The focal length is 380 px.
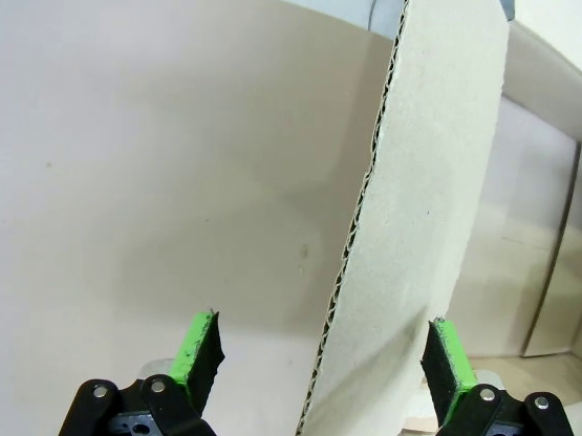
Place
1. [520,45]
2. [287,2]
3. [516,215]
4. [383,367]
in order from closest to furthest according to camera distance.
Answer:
[383,367] < [520,45] < [287,2] < [516,215]

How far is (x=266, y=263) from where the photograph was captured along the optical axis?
0.27 m

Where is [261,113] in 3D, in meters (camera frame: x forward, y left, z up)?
(0.253, 0.020, 0.071)

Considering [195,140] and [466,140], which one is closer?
[466,140]

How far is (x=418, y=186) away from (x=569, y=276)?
1.196 ft

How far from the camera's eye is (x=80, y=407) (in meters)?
0.08

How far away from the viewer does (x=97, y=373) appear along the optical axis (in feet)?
0.83

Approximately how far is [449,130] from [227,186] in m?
0.16

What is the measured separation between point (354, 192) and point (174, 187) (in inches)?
5.09

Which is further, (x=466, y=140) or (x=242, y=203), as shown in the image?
(x=242, y=203)

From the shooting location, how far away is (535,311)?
34.9cm

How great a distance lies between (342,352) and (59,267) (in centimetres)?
21.5

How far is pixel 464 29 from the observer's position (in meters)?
0.13

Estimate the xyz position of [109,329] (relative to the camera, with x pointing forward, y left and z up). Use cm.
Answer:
(25.1, 13.5, -8.1)

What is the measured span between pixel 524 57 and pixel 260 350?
285mm

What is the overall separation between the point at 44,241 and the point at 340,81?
0.24m

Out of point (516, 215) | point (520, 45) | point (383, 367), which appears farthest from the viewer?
point (516, 215)

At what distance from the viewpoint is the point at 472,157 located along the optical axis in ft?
0.50

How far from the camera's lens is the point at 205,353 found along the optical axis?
116 millimetres

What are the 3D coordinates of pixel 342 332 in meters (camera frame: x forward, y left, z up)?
(0.121, -0.017, -0.038)

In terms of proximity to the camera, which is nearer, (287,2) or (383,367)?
(383,367)

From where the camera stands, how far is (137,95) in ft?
0.76

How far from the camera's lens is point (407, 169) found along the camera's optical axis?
12.3 cm
